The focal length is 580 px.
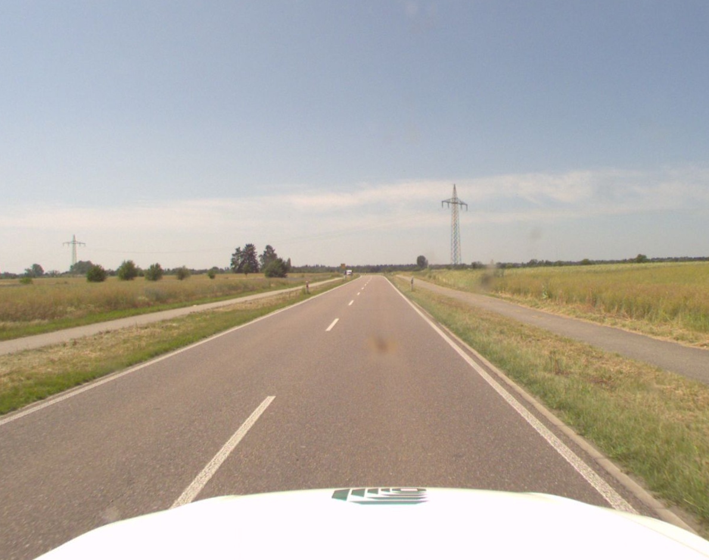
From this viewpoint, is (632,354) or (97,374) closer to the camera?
(97,374)

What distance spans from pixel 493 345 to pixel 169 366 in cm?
585

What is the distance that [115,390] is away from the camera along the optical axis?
7.94 meters

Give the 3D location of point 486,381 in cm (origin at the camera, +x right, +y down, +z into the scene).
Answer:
(184, 138, 799)

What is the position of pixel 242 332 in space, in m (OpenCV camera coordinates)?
(-2.91, 1.35, 15.18)

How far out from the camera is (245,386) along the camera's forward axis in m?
7.84

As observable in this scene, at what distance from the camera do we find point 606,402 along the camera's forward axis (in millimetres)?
6176

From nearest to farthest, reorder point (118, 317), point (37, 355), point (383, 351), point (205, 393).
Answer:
1. point (205, 393)
2. point (383, 351)
3. point (37, 355)
4. point (118, 317)

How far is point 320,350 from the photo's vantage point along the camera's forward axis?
11.2m

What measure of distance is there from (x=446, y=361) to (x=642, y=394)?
3.43 metres

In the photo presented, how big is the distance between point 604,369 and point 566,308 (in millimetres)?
15951

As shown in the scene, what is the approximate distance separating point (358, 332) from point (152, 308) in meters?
17.9

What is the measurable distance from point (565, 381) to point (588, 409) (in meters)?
1.38

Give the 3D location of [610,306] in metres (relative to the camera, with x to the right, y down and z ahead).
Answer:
(10.09, 1.03, 22.47)

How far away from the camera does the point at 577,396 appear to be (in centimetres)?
645

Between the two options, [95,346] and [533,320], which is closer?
[95,346]

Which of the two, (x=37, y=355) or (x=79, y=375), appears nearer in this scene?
(x=79, y=375)

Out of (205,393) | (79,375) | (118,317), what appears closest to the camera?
(205,393)

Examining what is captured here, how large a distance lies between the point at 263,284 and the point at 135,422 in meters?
55.7

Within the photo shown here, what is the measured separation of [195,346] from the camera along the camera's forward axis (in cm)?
1269

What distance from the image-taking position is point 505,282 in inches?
1600

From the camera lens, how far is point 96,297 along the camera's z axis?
89.9 feet

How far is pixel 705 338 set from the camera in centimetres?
1357
